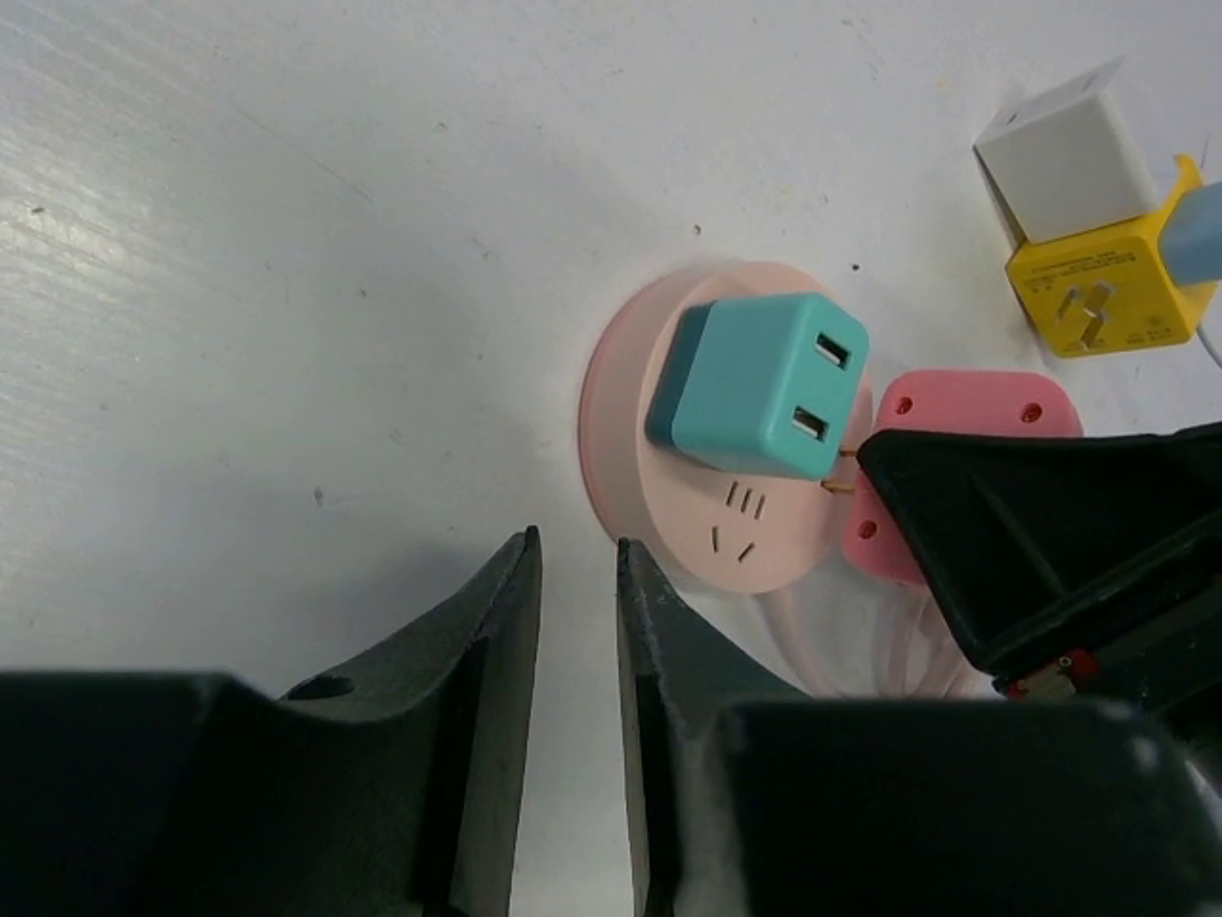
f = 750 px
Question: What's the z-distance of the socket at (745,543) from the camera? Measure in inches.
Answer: Depth: 8.8 inches.

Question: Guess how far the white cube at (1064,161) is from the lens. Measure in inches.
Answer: 11.9 inches, roughly.

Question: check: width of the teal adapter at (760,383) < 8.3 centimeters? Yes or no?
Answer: yes

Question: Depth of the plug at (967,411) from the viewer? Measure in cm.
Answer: I'd say 21.0 centimeters.

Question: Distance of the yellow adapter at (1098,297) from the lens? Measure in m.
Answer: Maybe 0.324 meters.

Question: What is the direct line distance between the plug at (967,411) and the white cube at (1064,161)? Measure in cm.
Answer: It's about 16.7 centimeters.

